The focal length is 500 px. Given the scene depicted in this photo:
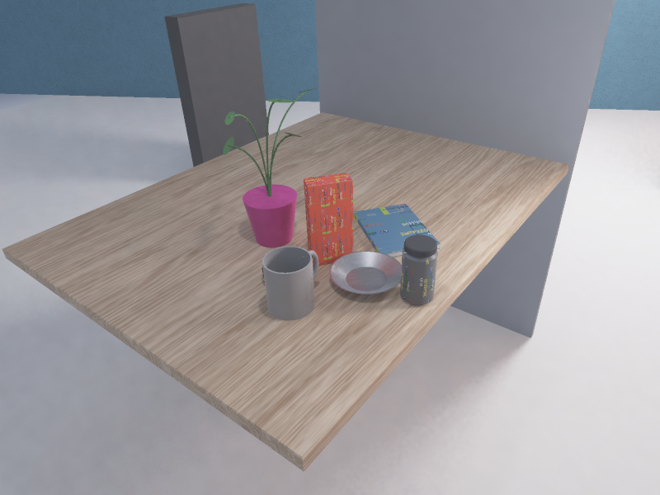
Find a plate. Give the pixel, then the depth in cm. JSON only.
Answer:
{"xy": [365, 272], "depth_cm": 102.7}

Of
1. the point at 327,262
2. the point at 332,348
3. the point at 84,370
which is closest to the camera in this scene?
the point at 332,348

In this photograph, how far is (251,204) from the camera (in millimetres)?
1075

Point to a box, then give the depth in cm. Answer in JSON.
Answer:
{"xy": [329, 216], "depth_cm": 100.4}

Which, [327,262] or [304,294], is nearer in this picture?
[304,294]

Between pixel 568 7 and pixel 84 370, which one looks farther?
pixel 84 370

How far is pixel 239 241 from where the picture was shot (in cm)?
115.5

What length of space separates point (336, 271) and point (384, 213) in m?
0.269

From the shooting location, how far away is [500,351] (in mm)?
1756

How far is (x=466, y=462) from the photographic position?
1.401 m

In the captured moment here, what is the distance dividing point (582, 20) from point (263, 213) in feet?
3.128

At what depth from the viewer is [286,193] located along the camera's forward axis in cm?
111.3

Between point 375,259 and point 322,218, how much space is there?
5.79 inches

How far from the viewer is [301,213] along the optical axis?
1.259m

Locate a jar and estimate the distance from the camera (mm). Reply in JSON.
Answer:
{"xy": [418, 270], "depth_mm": 890}

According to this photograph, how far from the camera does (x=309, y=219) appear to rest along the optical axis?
0.996 m

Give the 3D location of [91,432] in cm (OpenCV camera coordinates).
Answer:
(-72.3, 56.3, 152.7)

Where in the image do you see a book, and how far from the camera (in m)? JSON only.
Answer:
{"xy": [390, 228], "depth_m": 1.158}

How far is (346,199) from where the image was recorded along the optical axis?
99.4 centimetres

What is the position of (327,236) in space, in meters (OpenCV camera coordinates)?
(-0.004, -0.023, 1.028)

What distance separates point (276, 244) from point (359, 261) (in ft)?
0.645
